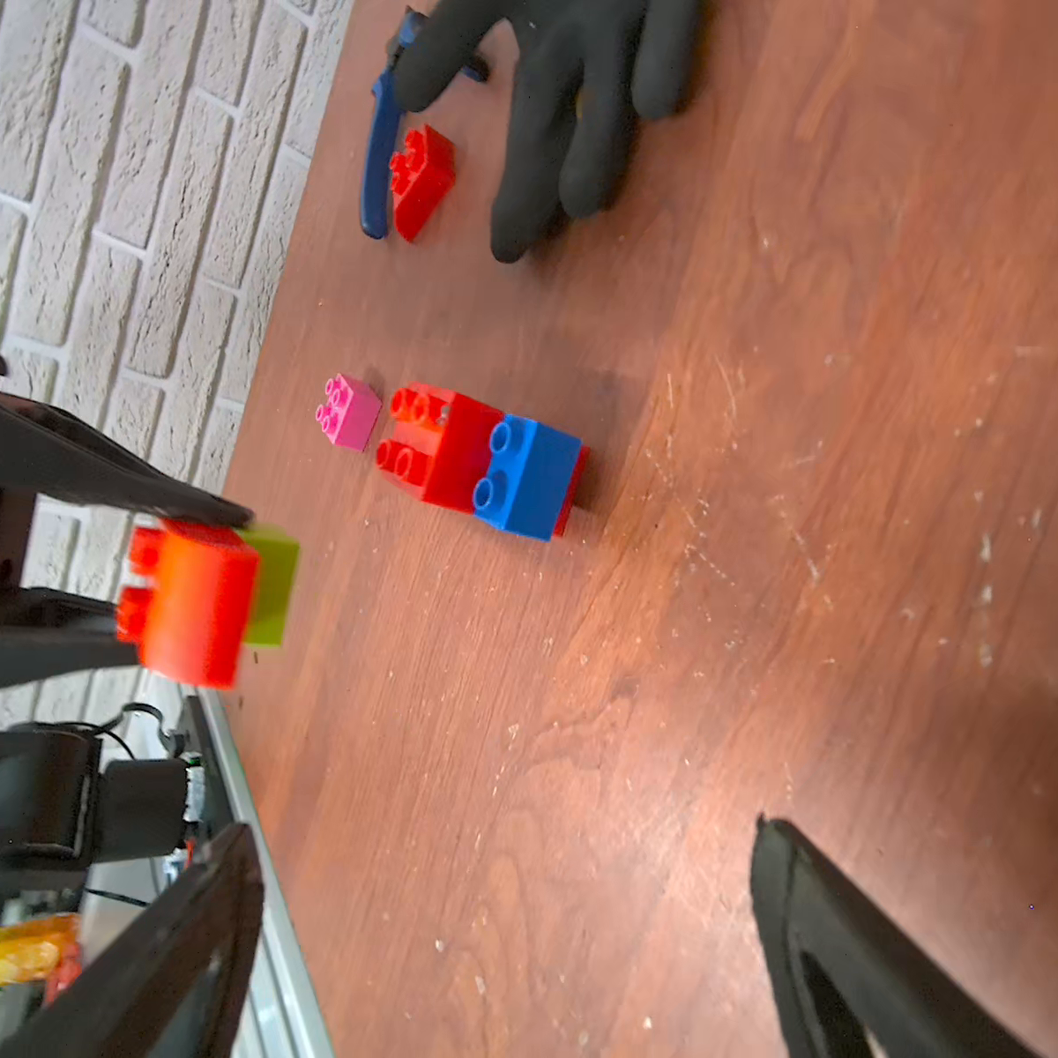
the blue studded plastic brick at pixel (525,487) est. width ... 2.4 centimetres
